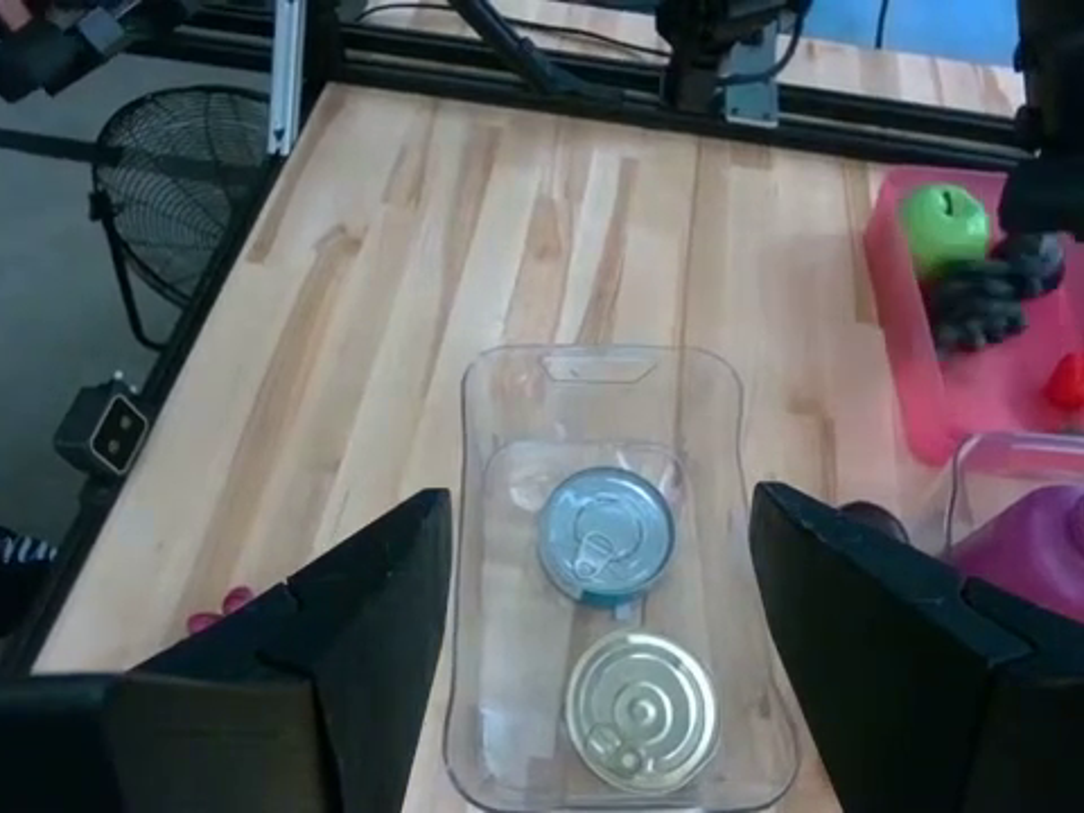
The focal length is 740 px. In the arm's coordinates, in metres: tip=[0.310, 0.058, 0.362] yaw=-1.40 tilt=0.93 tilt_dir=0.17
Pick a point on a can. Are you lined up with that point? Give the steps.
Can: pixel (637, 689)
Going straight down, the gripper lands at: (566, 782)
Error right in the picture ~ 0.038 m
Error up in the picture ~ 0.042 m
Picture right, in the arm's axes = (cos(yaw), sin(yaw)) = (cos(-1.40), sin(-1.40)) = (0.170, -0.985)
Picture up, in the arm's axes = (-sin(yaw), cos(yaw)) = (0.985, 0.170)
Move = error right * picture right + error up * picture up = 0.038 * (0.170, -0.985) + 0.042 * (0.985, 0.170) = (0.048, -0.030) m
Goal = tip + move = (0.310, 0.058) + (0.048, -0.030) = (0.358, 0.028) m
Length of the move = sqrt(0.048**2 + (-0.030)**2) = 0.057 m
Lined up (within 0.02 m)? 0.057 >= 0.02, so no
